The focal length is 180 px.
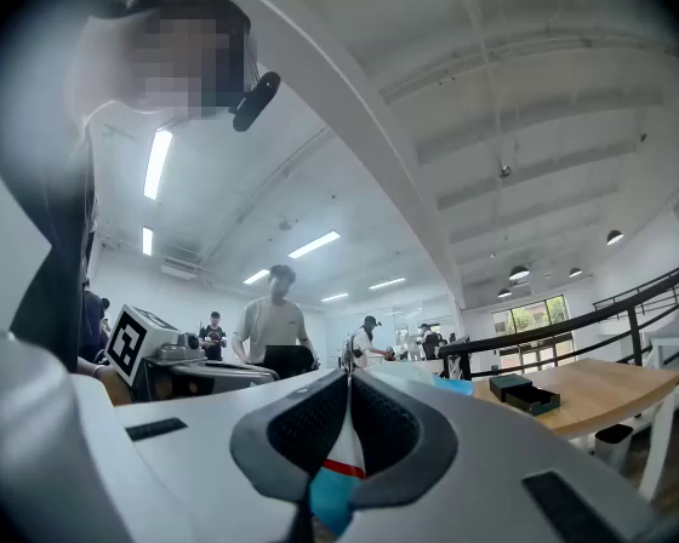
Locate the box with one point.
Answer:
(525,392)

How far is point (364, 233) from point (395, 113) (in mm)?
2752

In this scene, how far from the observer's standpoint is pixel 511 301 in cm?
535.2

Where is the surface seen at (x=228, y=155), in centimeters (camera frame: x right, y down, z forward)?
(-153.5, -159.0, 211.7)

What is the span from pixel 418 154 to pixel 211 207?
11.842 feet

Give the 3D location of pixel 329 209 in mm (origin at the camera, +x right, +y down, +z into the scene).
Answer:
(-213, -1244, 3576)

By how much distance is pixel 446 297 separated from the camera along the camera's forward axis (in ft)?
18.15

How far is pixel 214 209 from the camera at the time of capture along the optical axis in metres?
3.00

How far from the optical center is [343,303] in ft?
22.52

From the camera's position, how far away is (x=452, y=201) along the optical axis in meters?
3.21

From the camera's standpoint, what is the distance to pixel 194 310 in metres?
4.39

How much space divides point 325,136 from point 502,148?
2.44 meters

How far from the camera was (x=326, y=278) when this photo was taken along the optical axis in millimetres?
6553

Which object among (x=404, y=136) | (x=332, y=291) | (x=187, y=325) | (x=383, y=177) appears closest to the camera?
(x=383, y=177)

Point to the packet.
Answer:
(335, 479)

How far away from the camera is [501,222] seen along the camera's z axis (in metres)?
3.58

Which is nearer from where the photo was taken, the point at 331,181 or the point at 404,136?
the point at 404,136

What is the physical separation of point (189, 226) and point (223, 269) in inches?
83.14
